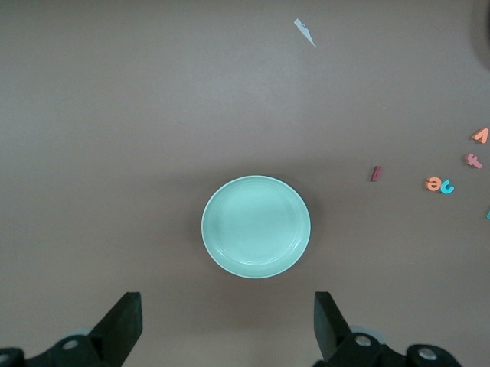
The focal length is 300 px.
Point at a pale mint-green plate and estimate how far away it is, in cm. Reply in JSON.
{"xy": [256, 225], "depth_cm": 55.7}
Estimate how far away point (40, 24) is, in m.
0.49
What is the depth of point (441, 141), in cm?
52.5
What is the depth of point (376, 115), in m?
0.52
